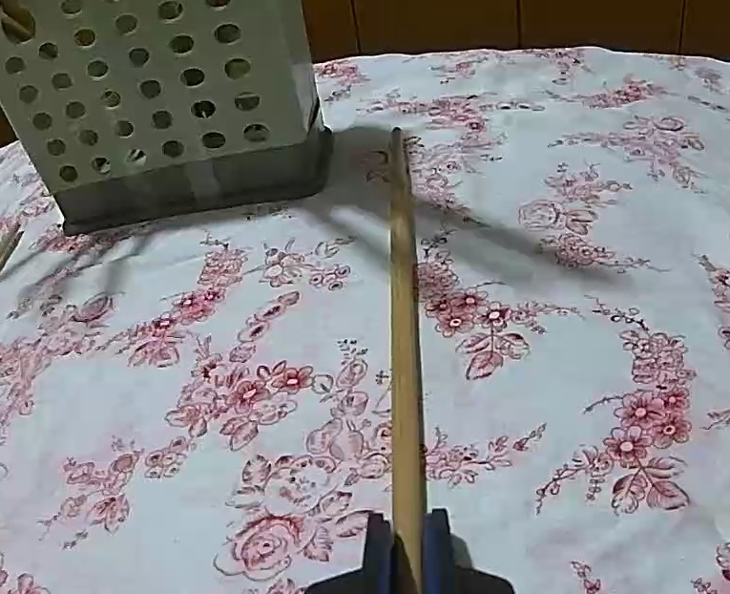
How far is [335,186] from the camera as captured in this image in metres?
0.241

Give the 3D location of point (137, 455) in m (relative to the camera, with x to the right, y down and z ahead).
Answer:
(-0.066, 0.043, 0.156)

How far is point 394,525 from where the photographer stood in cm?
12.6

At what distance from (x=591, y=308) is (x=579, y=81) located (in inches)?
7.28

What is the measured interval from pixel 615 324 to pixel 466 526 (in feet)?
0.256

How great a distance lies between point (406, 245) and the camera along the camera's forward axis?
0.203m

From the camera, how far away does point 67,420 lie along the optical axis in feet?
0.557

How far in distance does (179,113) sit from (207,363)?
104 mm

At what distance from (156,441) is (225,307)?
0.055 metres

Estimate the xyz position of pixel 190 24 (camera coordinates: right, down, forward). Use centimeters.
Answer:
(-6.3, -9.9, 18.9)

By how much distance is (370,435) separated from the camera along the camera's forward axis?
0.487 ft

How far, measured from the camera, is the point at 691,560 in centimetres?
10.8

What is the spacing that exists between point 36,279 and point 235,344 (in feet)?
0.403

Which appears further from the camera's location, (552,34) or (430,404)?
(552,34)

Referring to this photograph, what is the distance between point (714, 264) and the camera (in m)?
0.178

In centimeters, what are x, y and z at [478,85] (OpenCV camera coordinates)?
(5.9, -11.6, 30.0)

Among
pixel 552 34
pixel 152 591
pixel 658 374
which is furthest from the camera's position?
pixel 552 34

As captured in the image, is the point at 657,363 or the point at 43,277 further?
the point at 43,277

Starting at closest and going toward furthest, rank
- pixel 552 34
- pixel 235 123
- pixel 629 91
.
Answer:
pixel 235 123, pixel 629 91, pixel 552 34

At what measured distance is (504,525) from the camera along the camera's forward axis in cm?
12.4

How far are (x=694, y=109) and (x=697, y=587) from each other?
257mm

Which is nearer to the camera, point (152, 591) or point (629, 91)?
point (152, 591)

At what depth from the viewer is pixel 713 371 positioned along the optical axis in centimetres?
14.5
